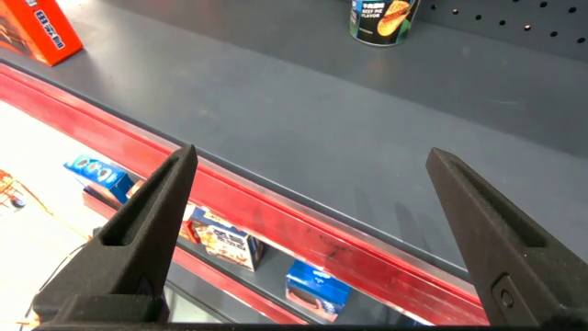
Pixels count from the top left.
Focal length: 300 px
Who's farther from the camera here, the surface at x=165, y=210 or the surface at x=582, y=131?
surface at x=582, y=131

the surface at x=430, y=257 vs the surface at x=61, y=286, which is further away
surface at x=430, y=257

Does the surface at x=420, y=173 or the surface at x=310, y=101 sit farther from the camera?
surface at x=310, y=101

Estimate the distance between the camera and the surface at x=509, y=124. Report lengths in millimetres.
276

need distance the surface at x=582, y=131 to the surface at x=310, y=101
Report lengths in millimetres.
249

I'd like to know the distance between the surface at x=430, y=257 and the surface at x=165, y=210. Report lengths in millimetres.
179

